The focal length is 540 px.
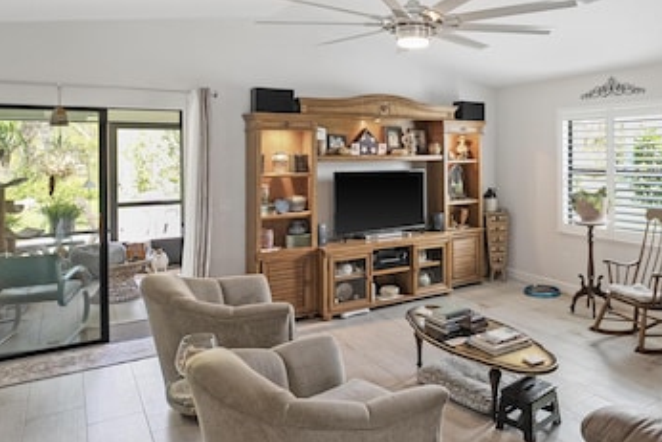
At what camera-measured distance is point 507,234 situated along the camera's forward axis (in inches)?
268

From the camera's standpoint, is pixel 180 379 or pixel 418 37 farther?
pixel 180 379

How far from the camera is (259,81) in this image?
5.60 meters

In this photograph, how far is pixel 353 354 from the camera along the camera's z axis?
4.65m

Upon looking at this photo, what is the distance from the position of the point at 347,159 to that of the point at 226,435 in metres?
4.13

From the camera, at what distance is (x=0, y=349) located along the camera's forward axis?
5019mm

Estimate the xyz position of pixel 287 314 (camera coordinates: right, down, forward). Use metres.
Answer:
(-0.24, 0.57, 3.58)

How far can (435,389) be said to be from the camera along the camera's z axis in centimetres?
213

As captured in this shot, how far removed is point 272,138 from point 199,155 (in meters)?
0.79

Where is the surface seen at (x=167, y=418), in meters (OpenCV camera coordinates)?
(-0.98, 1.22, 3.81)

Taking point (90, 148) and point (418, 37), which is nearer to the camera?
point (418, 37)

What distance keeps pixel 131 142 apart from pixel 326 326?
11.6 ft

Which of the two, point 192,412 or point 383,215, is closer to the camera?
point 192,412

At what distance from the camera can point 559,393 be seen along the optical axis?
12.1 ft

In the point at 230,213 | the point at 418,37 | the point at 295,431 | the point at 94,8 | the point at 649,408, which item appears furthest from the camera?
the point at 230,213

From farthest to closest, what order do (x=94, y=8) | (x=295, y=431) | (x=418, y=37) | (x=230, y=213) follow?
(x=230, y=213) > (x=94, y=8) > (x=418, y=37) > (x=295, y=431)

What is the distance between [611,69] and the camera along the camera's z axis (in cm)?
515

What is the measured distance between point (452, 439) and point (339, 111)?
3472 mm

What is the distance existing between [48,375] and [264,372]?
2.62m

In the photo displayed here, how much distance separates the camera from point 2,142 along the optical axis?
4834 millimetres

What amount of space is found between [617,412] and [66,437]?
10.3ft

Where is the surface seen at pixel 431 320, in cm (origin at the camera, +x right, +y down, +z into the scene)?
(70, 66, 370)

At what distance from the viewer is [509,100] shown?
6.60 metres
